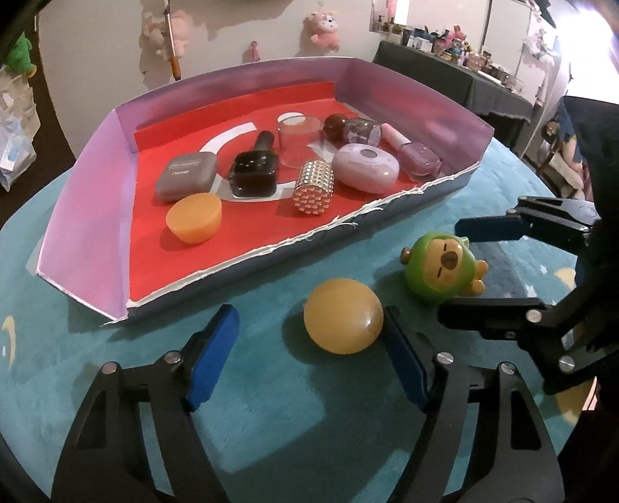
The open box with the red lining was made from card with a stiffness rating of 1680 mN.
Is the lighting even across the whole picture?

No, there is a very bright glare in the upper right corner, while other parts are darker.

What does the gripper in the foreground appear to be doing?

It appears to be reaching for a small round object on the table, perhaps to pick it up.

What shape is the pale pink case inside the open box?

A rounded oval

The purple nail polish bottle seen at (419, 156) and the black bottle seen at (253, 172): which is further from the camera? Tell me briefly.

The purple nail polish bottle is more distant.

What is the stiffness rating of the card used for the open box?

The card used for the open box has a stiffness rating of 1680 mN.

